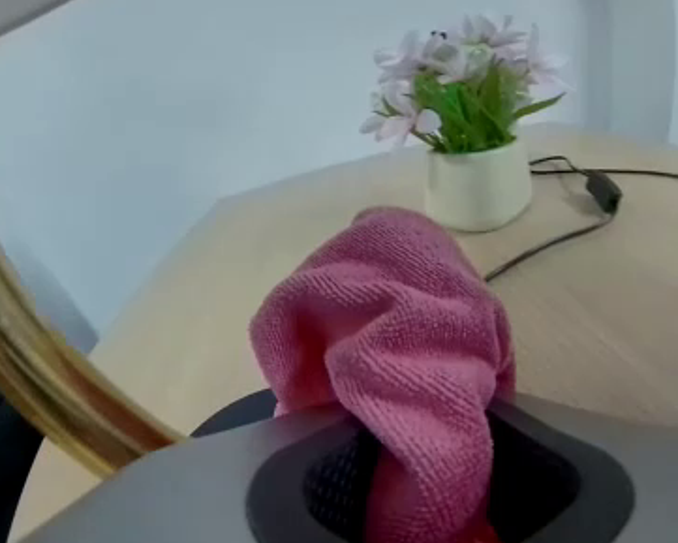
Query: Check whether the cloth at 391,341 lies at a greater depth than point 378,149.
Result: no
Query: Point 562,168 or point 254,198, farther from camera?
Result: point 254,198
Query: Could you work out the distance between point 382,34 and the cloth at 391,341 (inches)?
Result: 30.6
